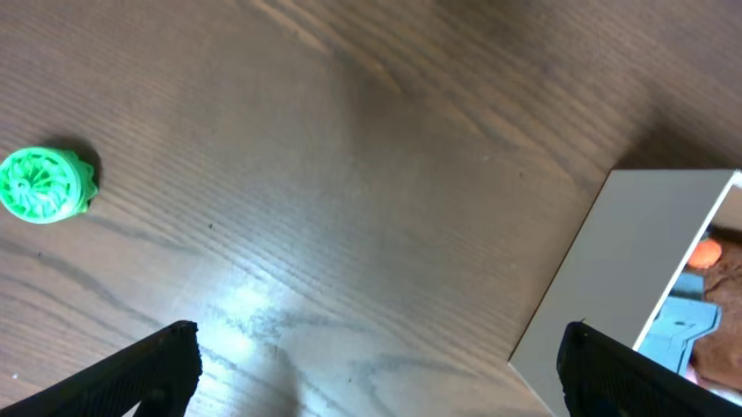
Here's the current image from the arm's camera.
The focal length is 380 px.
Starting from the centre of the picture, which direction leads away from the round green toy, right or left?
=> right
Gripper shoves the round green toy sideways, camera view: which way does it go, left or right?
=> left
